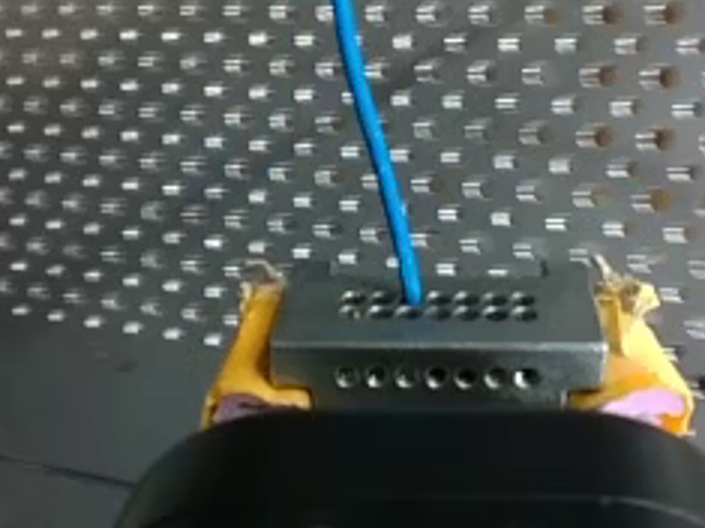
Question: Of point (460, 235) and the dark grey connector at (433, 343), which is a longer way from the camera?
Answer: Point (460, 235)

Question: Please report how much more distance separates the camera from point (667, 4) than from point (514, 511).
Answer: 22.2 centimeters

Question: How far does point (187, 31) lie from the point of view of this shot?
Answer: 38.4 centimeters

